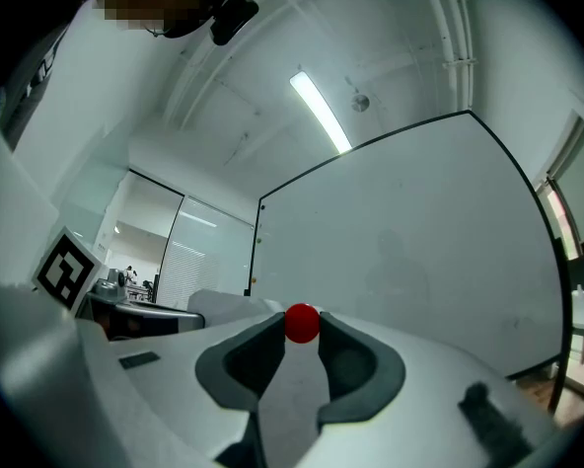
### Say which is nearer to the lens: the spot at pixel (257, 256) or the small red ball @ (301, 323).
Should be the small red ball @ (301, 323).

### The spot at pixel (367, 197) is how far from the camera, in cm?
Somewhere near 47.5 cm.

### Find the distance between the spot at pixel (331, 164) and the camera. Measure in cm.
64.5 cm, roughly.

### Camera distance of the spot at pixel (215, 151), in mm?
I'd estimate 2527 mm.

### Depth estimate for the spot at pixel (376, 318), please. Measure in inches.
The camera is 13.2 in from the spot at pixel (376, 318).

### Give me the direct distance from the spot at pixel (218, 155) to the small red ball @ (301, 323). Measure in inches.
About 128.1 in.

